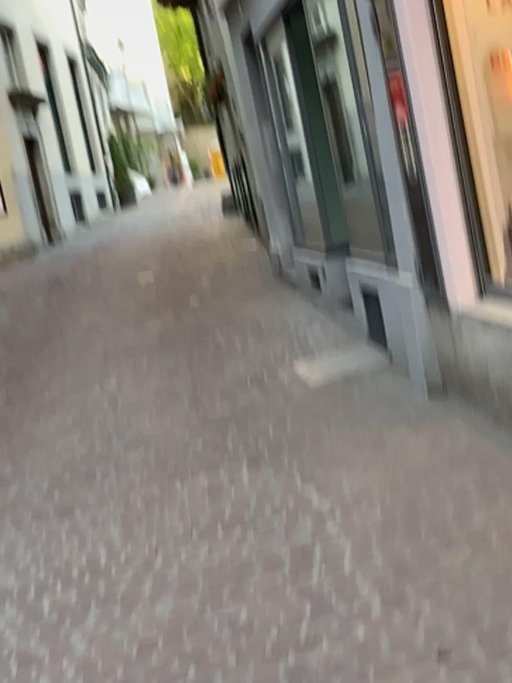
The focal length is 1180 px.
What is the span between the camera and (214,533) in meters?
4.75

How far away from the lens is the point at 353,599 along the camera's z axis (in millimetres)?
3740

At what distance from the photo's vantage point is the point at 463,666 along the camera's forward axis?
311cm

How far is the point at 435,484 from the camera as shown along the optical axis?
463cm
